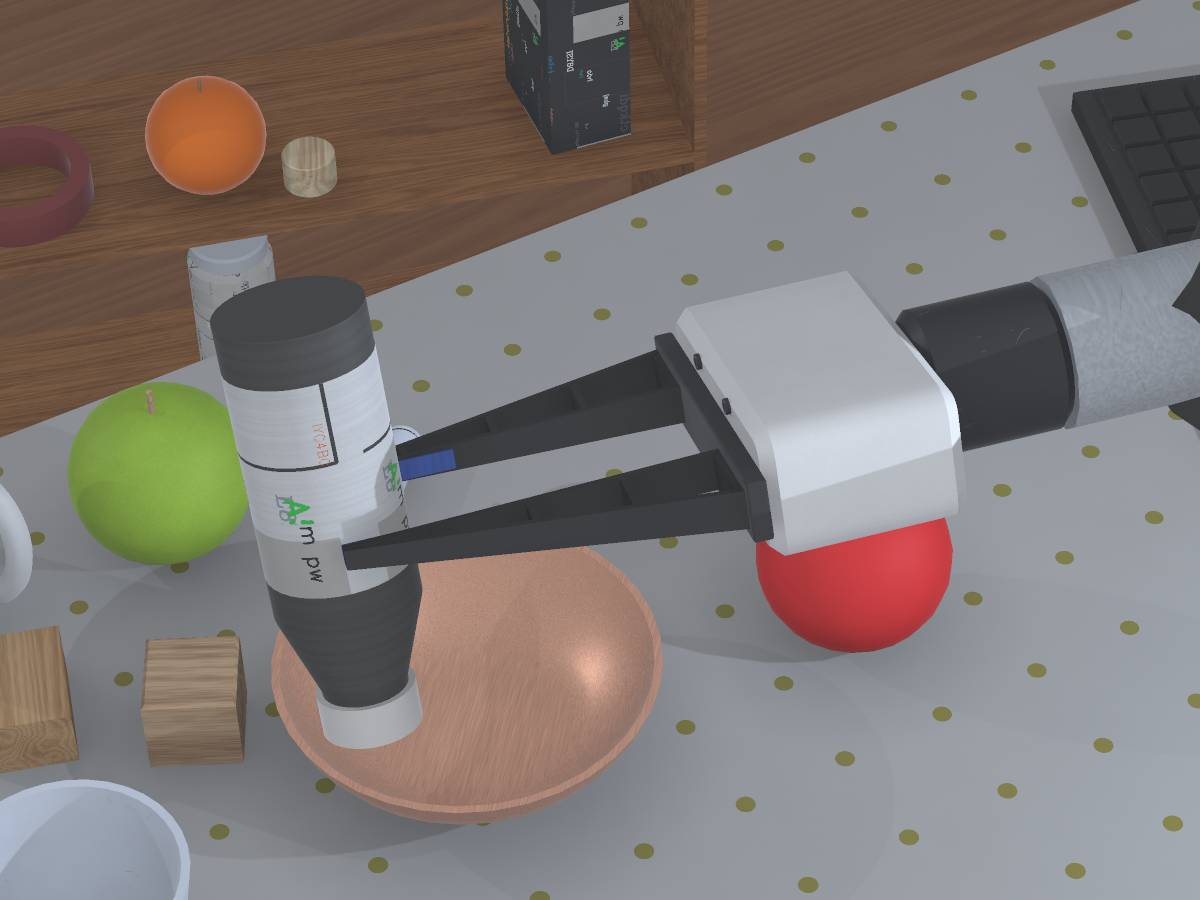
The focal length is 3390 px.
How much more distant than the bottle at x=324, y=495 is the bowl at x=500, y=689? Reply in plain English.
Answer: Along the optical axis, the bowl at x=500, y=689 is offset behind the bottle at x=324, y=495 by 0.30 m.
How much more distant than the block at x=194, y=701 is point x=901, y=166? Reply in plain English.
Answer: Along the optical axis, point x=901, y=166 is offset behind the block at x=194, y=701 by 0.26 m.
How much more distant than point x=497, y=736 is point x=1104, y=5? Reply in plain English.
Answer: Along the optical axis, point x=1104, y=5 is offset behind point x=497, y=736 by 1.65 m.
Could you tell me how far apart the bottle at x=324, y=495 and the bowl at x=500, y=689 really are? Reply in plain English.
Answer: The estimated distance from the bowl at x=500, y=689 to the bottle at x=324, y=495 is 0.32 m.
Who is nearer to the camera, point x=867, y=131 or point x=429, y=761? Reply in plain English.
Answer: Point x=867, y=131 and point x=429, y=761 differ in depth, and the closer of them is point x=429, y=761.
